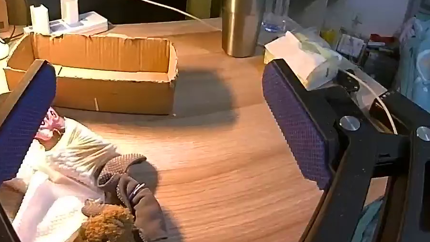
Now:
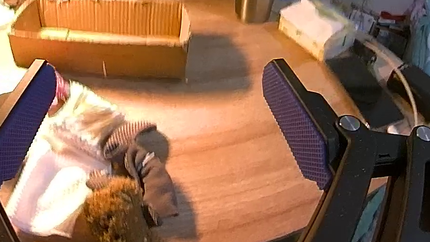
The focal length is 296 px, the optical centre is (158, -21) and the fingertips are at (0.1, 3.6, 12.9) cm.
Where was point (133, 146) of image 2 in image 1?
[125, 177]
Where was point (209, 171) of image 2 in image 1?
[195, 200]
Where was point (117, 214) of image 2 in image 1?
[111, 238]
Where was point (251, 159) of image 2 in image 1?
[234, 188]
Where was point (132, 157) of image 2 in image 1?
[123, 187]
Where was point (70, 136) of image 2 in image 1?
[65, 167]
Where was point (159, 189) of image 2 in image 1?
[149, 215]
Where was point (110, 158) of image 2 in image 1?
[104, 187]
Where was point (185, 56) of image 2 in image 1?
[173, 92]
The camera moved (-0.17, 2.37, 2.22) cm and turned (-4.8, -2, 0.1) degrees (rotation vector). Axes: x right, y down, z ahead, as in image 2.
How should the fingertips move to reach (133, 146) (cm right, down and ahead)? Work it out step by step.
In image 1: (125, 177)
Lens distortion: too large to triangulate
Depth by eye ≈ 25.4 cm
Right of the camera ≈ -2.4 cm
Down from the camera ≈ 16.2 cm
From the fingertips = (right, down, depth) - fingertips = (-2.4, 16.2, 25.4) - (0.1, 3.6, 12.9) = (-2.5, 12.6, 12.5) cm
Is that point where the fingertips would close? no
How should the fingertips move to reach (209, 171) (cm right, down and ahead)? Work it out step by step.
In image 1: (195, 200)
Lens distortion: too large to triangulate
Depth by eye ≈ 25.3 cm
Right of the camera ≈ 5.1 cm
Down from the camera ≈ 19.6 cm
From the fingertips = (right, down, depth) - fingertips = (5.1, 19.6, 25.3) - (0.1, 3.6, 12.9) = (5.0, 16.0, 12.4) cm
Is that point where the fingertips would close? no
